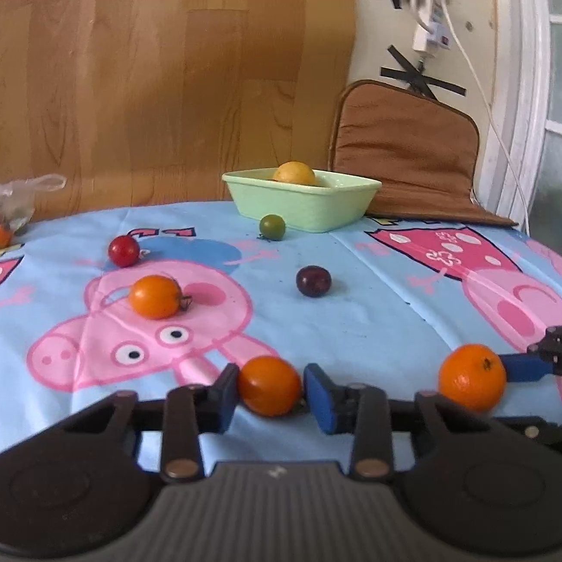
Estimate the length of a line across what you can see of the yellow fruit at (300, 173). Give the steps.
Physical size ≈ 5.7 cm
Edges: (276, 170), (315, 175)
Size in the image = √((315 - 276)² + (175 - 170)²) = 39 px
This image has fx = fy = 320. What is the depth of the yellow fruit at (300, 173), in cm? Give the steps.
Distance = focal length × physical size / size in the image = 320 × 5.7 / 39 = 46.8 cm
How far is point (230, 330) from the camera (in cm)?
20.3
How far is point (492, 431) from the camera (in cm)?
6.3
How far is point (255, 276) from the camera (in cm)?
26.3
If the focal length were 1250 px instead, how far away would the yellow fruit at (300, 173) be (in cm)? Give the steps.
Distance = focal length × physical size / size in the image = 1250 × 5.7 / 39 = 182.7 cm
